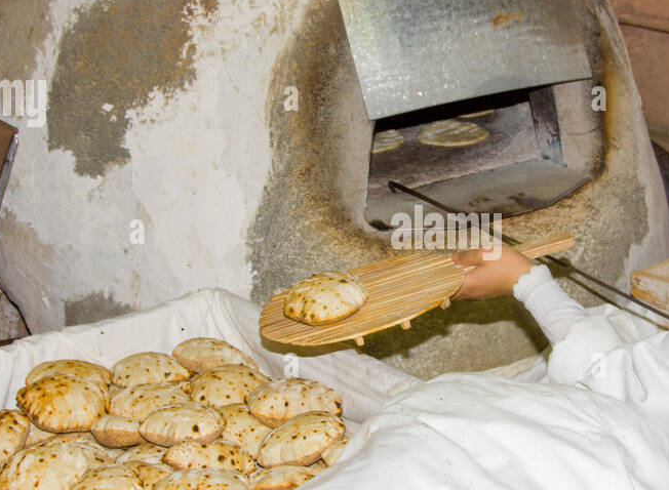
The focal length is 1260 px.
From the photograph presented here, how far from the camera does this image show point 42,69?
12.2ft

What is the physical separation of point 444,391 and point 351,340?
1103 millimetres

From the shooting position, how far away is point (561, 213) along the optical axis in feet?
12.4

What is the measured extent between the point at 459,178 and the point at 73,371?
1629 mm

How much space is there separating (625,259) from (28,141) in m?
1.87

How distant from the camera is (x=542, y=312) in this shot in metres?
2.50

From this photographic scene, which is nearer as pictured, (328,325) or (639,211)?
(328,325)

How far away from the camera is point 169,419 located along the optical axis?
2639 mm

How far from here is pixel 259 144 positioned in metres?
3.52

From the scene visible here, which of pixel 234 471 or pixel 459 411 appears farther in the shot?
pixel 234 471

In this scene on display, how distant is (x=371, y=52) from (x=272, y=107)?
1.03 feet

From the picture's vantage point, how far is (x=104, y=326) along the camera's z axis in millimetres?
3018

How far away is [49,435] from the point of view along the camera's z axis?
276 centimetres

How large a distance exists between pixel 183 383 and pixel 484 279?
73cm

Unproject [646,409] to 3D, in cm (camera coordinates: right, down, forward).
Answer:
(54, 29, 215)

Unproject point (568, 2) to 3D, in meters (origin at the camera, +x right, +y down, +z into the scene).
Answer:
(0.71, -0.74, 3.81)

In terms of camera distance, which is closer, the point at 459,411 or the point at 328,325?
the point at 459,411

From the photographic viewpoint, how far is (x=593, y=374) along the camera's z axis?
226cm

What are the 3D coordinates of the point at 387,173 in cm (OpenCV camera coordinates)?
(17, -23, 410)

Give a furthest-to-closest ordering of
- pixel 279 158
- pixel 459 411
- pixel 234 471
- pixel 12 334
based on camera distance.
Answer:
pixel 12 334 → pixel 279 158 → pixel 234 471 → pixel 459 411

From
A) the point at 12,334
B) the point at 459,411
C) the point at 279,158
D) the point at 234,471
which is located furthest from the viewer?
the point at 12,334

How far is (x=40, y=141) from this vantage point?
3.77 m

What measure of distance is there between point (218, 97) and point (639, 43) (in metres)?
3.84
